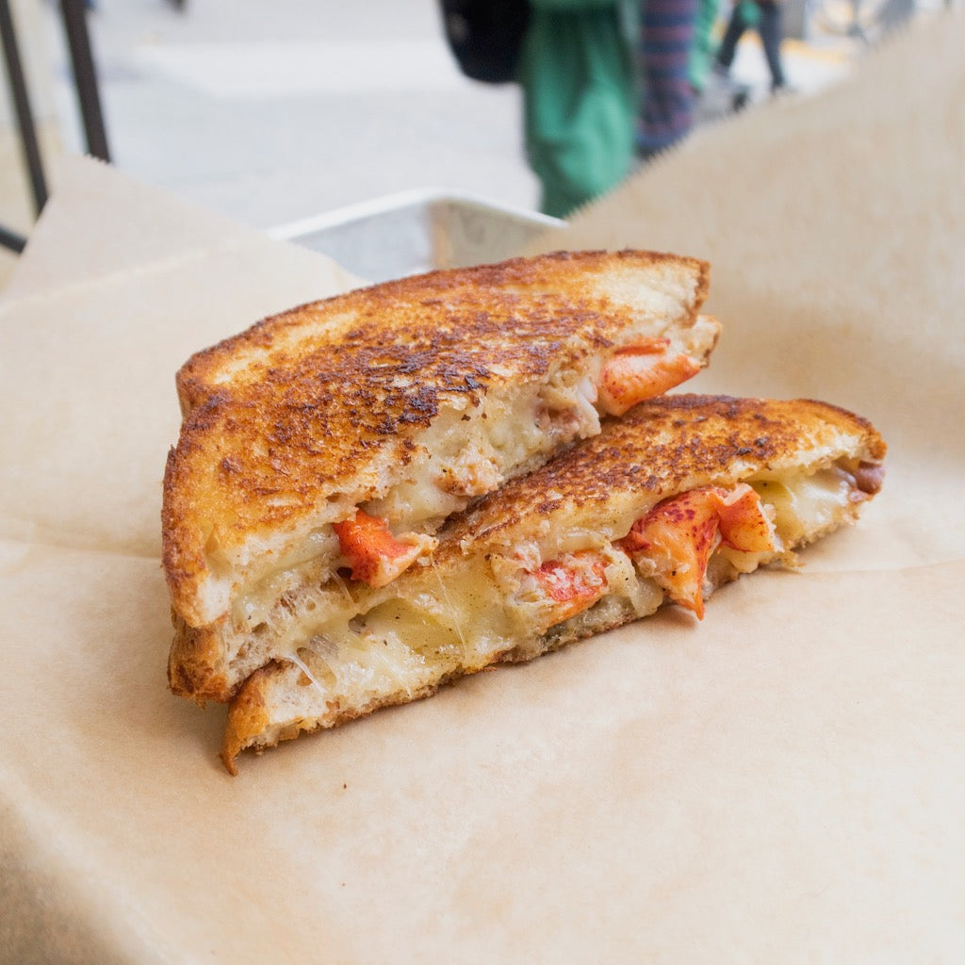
1. I need the length of the grilled cheese sandwich at 569,555.
My estimate is 14.0 cm.
2. The grilled cheese sandwich at 569,555 — depth?
Estimated at 32.1 cm.
